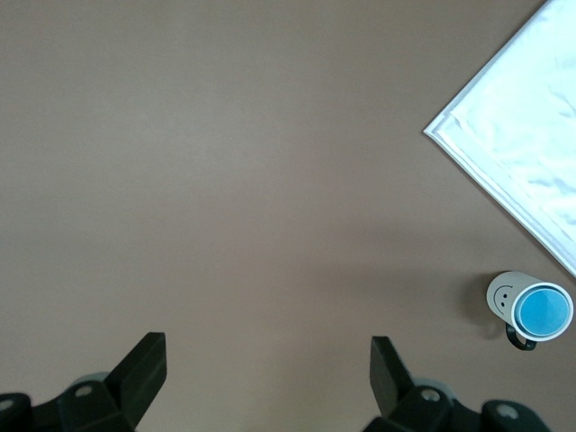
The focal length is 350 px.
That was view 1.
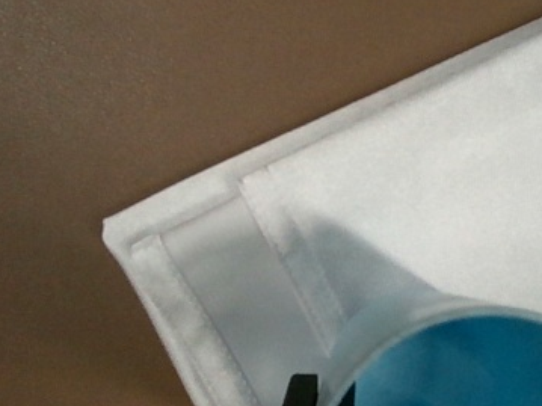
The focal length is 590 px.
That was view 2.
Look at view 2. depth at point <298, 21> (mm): 207
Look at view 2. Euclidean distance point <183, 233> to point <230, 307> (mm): 30
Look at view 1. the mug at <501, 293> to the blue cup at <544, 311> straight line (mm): 63
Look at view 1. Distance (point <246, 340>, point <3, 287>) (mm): 444
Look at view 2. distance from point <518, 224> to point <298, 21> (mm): 108
